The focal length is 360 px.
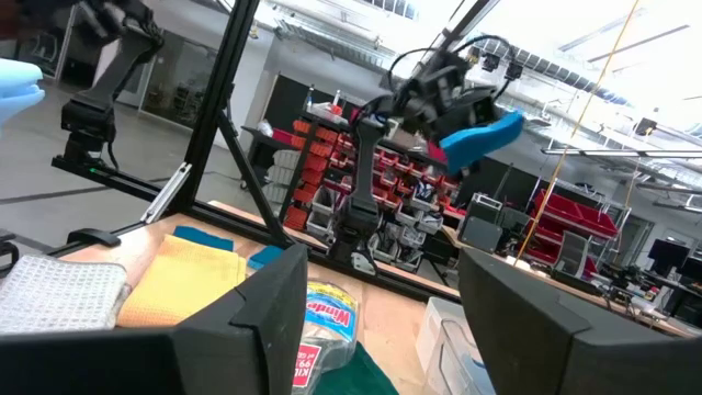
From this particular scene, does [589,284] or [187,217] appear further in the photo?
[589,284]

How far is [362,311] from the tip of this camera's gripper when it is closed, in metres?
0.553

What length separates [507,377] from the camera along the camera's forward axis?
3.11 inches

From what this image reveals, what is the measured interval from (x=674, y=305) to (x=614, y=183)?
1753 mm

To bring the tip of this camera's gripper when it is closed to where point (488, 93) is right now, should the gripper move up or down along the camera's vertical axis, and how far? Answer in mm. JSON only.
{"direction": "up", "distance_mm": 178}

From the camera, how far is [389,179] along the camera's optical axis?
2399 millimetres

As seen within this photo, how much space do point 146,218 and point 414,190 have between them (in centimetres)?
187.7

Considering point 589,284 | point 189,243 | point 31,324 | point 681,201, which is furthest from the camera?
point 681,201

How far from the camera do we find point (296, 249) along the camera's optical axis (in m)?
0.100

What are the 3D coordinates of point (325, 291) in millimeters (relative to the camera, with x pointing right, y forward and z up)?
(-35, 458, -117)

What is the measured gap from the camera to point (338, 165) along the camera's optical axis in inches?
96.78

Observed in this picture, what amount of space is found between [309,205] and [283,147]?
1.029 m

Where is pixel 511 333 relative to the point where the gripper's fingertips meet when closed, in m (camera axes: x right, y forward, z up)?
(0.024, -0.032, -0.010)

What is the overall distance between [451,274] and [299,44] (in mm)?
3617

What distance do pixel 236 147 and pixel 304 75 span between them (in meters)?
4.529

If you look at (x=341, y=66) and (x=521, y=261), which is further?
(x=341, y=66)

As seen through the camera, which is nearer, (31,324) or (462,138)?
(31,324)

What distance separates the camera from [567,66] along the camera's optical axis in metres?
3.437

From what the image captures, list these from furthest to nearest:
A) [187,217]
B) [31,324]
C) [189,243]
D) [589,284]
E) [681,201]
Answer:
[681,201] → [589,284] → [187,217] → [189,243] → [31,324]

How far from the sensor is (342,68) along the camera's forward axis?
492.0 cm

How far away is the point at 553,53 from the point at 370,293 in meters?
3.695

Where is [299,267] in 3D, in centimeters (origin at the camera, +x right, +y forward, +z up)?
(-1.3, 9.1, -1.7)

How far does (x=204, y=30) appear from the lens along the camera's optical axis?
15.576ft

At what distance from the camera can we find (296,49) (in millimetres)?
4904

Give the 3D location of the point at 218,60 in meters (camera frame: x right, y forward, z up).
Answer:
(-0.268, 0.709, 0.279)

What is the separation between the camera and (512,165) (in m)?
4.741

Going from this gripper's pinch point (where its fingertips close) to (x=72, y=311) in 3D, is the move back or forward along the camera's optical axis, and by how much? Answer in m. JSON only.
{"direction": "forward", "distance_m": 0.236}
